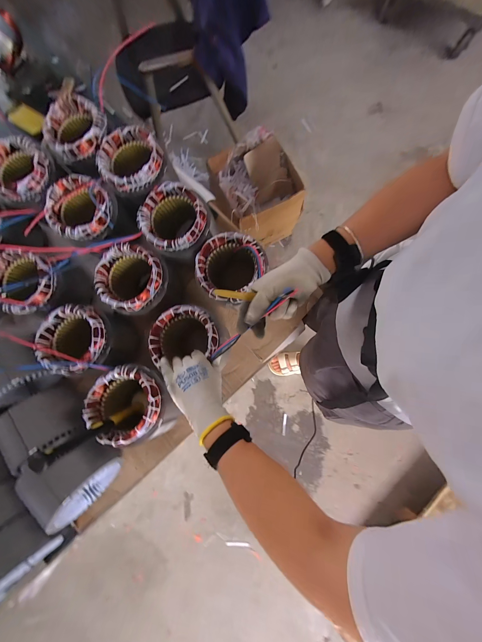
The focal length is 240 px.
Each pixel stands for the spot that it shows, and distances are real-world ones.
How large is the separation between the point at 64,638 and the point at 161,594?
44.1cm

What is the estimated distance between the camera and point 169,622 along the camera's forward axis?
1166mm

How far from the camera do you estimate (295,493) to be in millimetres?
263

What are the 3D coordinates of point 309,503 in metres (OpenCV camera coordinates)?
(0.074, 0.197, 0.258)

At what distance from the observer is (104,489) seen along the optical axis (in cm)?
54.9

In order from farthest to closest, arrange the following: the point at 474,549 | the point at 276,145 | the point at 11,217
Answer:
the point at 276,145 → the point at 11,217 → the point at 474,549

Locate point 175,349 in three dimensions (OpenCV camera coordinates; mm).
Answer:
(-161, 71, 592)

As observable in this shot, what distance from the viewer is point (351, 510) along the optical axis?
119.4 cm

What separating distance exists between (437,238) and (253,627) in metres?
1.873

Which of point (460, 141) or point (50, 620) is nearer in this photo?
point (460, 141)

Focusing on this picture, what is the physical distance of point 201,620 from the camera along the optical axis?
3.816 feet

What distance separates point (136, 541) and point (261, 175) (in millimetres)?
2018

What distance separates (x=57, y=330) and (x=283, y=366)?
100.6 cm

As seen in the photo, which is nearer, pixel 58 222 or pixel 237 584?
pixel 58 222

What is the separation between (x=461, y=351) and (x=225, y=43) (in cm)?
150.4

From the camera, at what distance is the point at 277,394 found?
1.326 m

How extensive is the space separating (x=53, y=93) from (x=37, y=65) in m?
0.078

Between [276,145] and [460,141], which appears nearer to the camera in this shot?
[460,141]

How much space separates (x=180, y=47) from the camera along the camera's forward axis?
1072mm

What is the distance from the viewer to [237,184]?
1.271 meters

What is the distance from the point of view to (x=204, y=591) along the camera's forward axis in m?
1.207

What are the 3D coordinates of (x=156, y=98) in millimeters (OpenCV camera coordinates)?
(-421, -1105, 1187)

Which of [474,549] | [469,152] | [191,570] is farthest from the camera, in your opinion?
[191,570]
